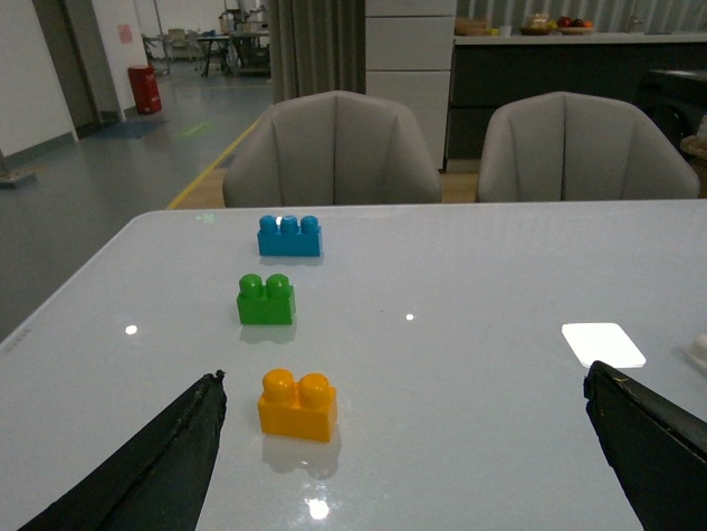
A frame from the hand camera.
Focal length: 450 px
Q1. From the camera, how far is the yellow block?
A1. ~37.9 centimetres

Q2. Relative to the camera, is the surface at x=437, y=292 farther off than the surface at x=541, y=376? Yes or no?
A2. yes

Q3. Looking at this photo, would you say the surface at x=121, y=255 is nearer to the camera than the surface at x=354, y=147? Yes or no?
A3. yes

